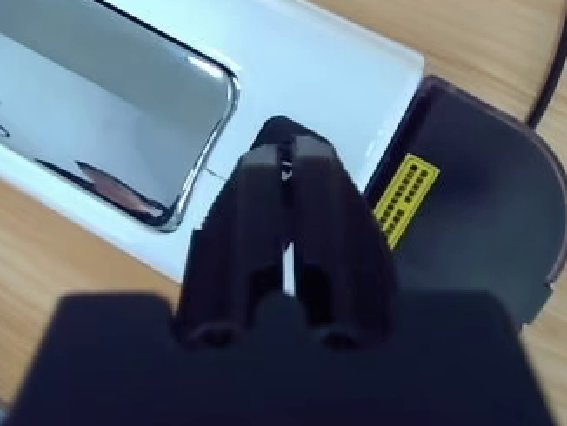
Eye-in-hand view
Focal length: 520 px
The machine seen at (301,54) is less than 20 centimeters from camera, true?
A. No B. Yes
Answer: B. Yes
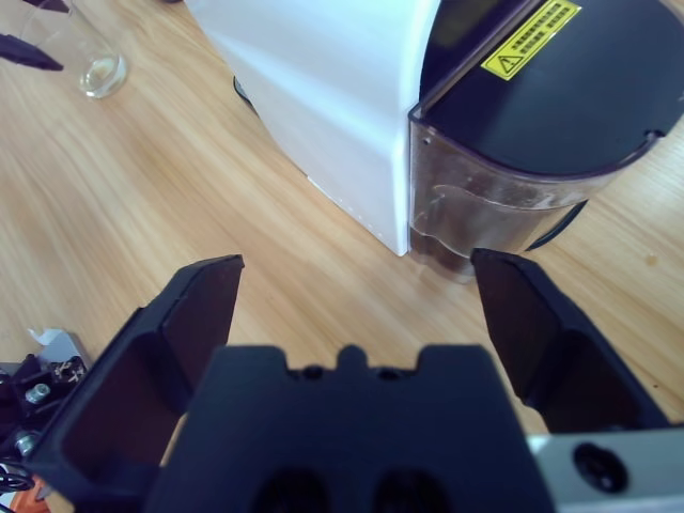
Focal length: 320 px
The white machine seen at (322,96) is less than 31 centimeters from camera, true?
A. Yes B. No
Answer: A. Yes
